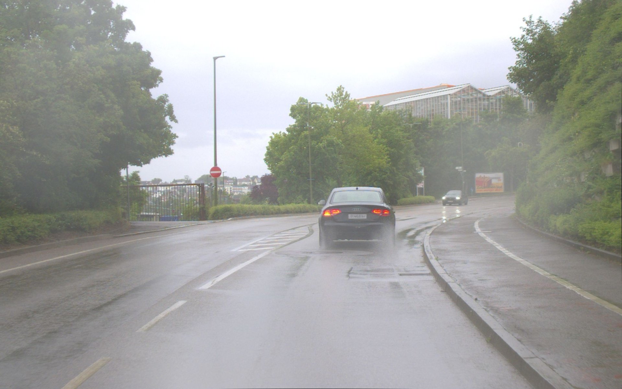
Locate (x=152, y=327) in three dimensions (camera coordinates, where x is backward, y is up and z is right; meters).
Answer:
(-11.09, -1.36, -1.56)

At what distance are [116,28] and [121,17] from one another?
0.62 m

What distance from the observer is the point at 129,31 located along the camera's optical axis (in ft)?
124

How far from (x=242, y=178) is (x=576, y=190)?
29.0 m

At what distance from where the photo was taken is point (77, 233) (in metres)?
27.5

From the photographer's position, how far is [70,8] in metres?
39.1

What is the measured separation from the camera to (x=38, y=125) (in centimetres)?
2729

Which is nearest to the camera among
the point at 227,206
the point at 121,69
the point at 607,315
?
the point at 607,315

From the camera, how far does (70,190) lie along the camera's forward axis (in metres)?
33.6

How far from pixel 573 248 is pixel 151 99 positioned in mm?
17384

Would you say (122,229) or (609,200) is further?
(122,229)

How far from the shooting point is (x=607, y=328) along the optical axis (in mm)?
10096

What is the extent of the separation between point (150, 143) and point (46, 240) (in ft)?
35.6

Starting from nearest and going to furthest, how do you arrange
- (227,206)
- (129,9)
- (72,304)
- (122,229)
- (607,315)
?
(607,315) → (72,304) → (122,229) → (129,9) → (227,206)

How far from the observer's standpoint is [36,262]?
20049 mm

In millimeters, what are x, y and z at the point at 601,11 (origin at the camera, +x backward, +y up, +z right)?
(-37856, 6067, 9973)

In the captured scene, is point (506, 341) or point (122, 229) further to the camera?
point (122, 229)

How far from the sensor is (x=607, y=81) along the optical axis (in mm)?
28460

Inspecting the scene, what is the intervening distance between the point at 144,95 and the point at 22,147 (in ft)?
32.0

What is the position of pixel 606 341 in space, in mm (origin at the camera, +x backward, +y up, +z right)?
(-9404, -1266, 2521)

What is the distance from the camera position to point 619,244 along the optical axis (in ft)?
60.6

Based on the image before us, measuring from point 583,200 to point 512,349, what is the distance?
17.4 metres
